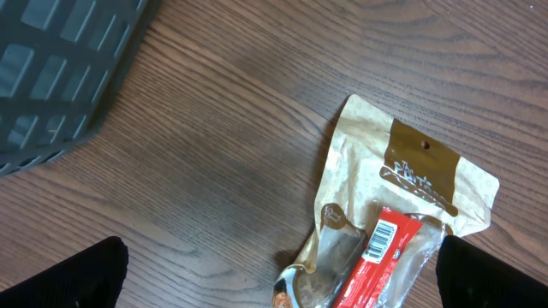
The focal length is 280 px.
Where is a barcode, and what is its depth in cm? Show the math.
Pixel: (385, 229)
Endpoints: (370, 261), (389, 222)
Apparent span = √((389 - 370)² + (261 - 222)²) = 43 px
True span ≈ 3.3 cm
Depth = focal length × true span / apparent span = 280 × 3.3 / 43 = 21.5 cm
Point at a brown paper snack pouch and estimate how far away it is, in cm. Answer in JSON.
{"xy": [392, 169], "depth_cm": 21.2}
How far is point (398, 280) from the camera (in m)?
0.221
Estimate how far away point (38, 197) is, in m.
0.257
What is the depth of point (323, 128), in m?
0.245
